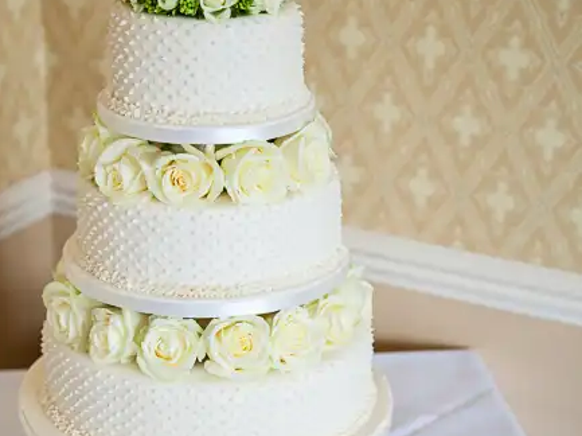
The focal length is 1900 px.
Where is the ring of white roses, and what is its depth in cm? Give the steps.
Pixel: (207, 335)
Edges: (51, 333), (368, 324)
Span in pixels = √((368 - 51)² + (333 - 324)²) = 317 px
Physical span ≈ 28.3 cm
Depth = focal length × physical span / span in pixels = 1900 × 28.3 / 317 = 169.6 cm
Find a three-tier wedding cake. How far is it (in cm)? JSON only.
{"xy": [206, 222], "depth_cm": 165.3}
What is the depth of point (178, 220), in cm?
165.5
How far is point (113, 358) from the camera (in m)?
1.696
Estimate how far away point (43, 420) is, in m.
1.788
